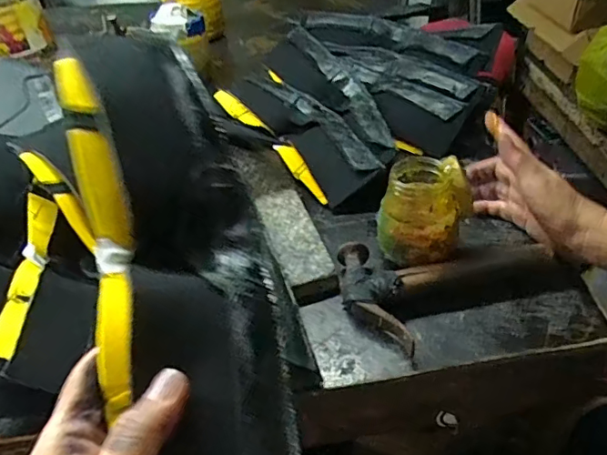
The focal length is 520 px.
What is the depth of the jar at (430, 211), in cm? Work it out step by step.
Opposite edges: (421, 156), (421, 264)
Physical size ≈ 9.6 cm
Size in the image = 264 − 156 = 108 px
Distance from the camera = focal length × physical size / size in the image = 520 × 9.6 / 108 = 46.2 cm
